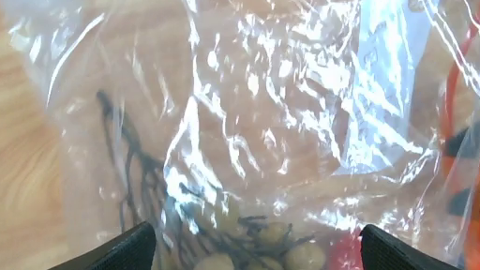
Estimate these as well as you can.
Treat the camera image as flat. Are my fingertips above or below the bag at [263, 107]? below
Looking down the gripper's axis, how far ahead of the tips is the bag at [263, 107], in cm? 13.7 centimetres
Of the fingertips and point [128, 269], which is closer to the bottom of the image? point [128, 269]
